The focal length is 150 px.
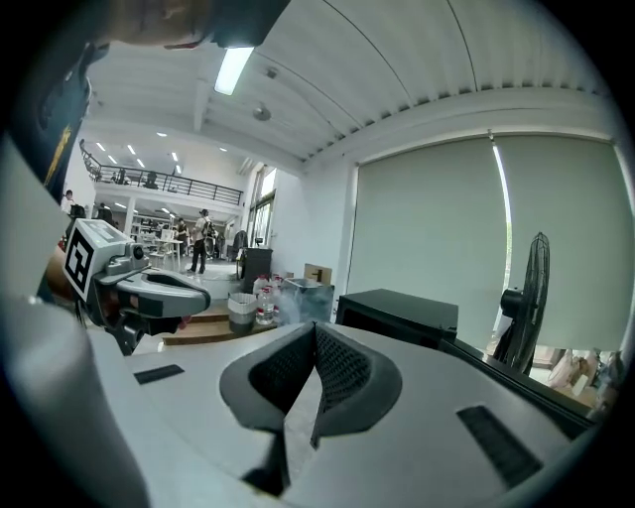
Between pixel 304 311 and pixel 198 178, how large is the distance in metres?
7.297

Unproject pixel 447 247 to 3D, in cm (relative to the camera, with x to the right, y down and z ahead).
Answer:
(123.6, -3.4, 116.5)

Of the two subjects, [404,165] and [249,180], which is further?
[249,180]

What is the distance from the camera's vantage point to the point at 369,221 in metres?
1.868

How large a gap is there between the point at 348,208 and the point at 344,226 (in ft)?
0.861

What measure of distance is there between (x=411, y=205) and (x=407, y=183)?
29.1 centimetres

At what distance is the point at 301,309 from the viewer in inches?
62.01

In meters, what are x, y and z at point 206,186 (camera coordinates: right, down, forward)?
(-4.924, -2.892, 5.461)

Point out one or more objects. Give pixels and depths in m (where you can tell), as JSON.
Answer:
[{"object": "standing fan", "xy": [526, 299]}, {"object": "bucket", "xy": [240, 311], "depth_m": 1.582}]

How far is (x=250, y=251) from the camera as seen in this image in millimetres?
2548

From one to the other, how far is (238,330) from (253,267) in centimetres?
122.2

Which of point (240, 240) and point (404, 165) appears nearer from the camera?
point (404, 165)

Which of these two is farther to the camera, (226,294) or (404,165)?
(226,294)

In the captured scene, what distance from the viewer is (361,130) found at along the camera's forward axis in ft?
5.442

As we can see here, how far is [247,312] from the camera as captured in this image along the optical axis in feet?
5.376

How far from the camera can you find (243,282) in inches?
101.03

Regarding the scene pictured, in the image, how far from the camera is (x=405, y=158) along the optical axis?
59.19 inches

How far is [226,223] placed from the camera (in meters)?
6.432
